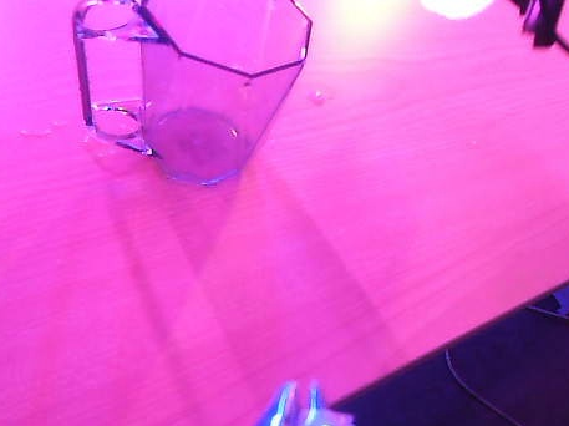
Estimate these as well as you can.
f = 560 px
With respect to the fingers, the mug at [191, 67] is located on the left.
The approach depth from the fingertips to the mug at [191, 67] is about 18.1 cm.
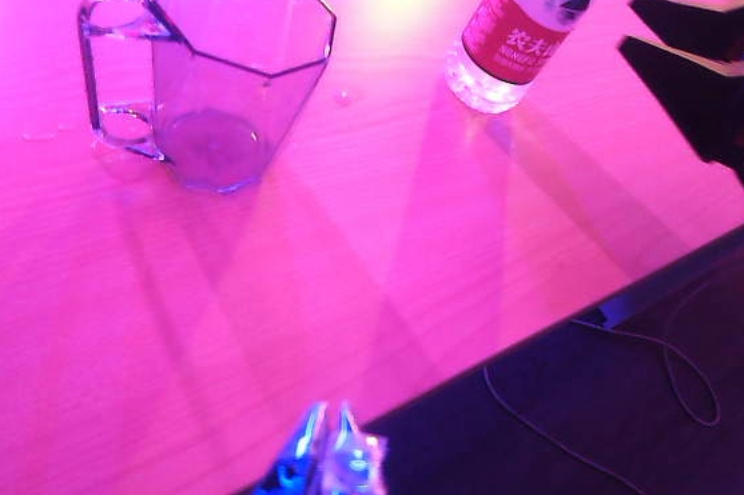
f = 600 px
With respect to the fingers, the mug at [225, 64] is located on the left.
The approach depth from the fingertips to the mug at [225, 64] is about 17.5 cm.
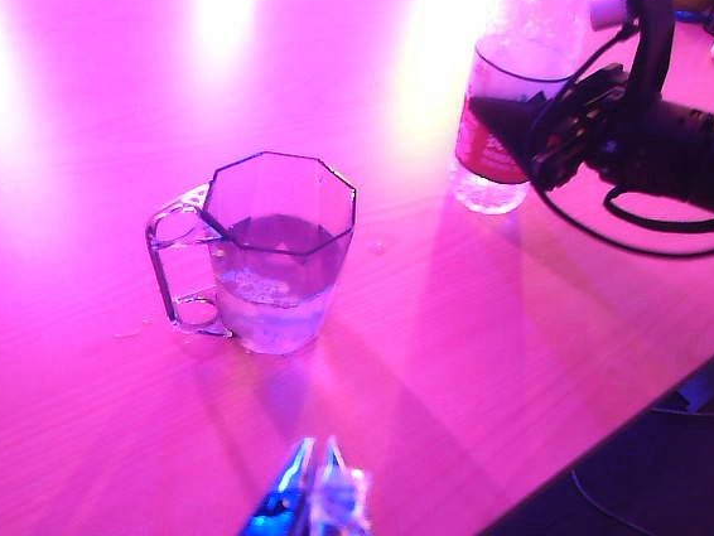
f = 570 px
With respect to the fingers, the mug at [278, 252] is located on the left.
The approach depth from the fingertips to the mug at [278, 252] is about 17.4 cm.
